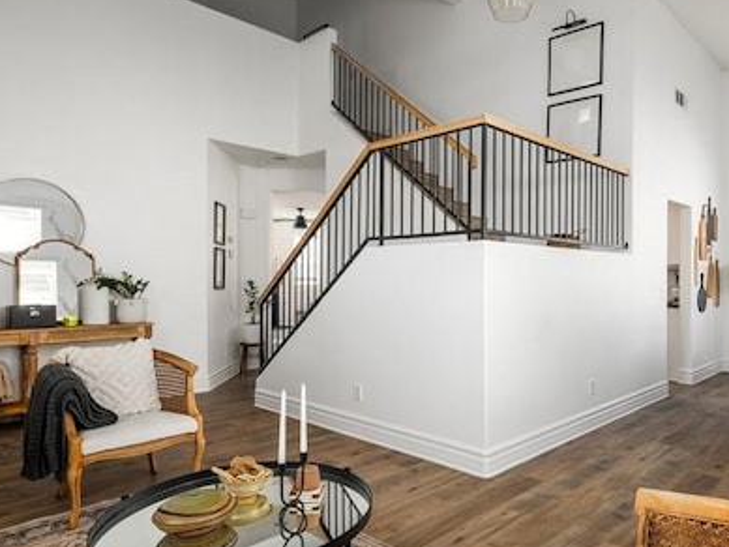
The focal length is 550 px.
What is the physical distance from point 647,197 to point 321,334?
3.46 m

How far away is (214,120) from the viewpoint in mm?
6764

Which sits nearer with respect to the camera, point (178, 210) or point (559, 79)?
point (559, 79)

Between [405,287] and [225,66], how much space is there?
428 centimetres

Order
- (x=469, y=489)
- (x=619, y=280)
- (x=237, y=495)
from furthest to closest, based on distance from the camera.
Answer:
(x=619, y=280) → (x=469, y=489) → (x=237, y=495)

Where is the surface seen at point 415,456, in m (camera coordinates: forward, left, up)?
(3.87, -0.38, -1.31)

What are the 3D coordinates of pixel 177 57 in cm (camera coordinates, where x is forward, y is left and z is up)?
(646, 200, 238)

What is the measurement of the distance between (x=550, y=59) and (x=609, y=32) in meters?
0.68

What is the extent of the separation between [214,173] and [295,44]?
84.3 inches

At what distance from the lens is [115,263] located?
6028 millimetres

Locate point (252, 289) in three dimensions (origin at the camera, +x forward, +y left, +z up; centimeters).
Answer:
(830, 157, -24)

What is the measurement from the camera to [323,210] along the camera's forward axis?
16.0ft

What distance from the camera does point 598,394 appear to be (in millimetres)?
4438

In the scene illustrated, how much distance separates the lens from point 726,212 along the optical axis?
268 inches

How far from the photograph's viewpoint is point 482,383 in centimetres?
345

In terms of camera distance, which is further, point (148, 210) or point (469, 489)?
point (148, 210)

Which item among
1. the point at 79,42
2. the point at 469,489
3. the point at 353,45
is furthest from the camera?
the point at 353,45

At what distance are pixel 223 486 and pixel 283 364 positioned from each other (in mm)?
3028

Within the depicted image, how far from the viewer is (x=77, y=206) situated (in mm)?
5839

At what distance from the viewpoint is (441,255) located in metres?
3.72

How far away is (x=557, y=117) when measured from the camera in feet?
18.1

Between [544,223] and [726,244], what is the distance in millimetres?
3383
